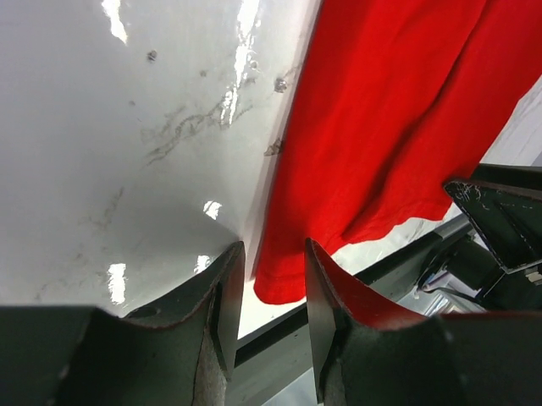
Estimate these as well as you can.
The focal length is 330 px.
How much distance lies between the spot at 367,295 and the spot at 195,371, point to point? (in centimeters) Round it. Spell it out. four centimetres
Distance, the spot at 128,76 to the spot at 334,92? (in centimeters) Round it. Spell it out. seven centimetres
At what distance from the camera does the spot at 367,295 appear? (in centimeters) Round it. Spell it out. eight centimetres
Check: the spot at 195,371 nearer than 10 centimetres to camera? yes
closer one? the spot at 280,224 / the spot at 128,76 the spot at 128,76
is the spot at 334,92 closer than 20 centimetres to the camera yes
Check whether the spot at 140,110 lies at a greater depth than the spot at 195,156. no
